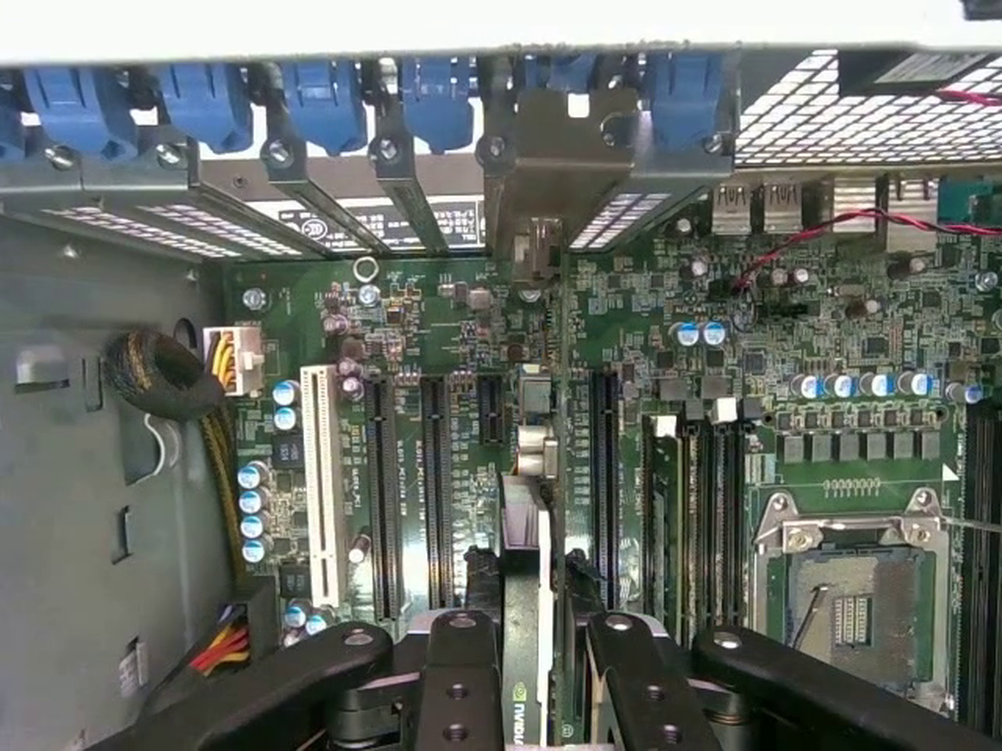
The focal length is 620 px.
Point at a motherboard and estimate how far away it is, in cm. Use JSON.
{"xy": [753, 337], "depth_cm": 22.7}
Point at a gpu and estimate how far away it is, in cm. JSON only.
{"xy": [526, 524], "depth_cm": 14.1}
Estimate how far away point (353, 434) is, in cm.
22.6
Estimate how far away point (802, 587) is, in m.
0.23
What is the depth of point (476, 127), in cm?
11.3
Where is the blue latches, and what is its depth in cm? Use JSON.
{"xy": [327, 99], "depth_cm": 10.1}
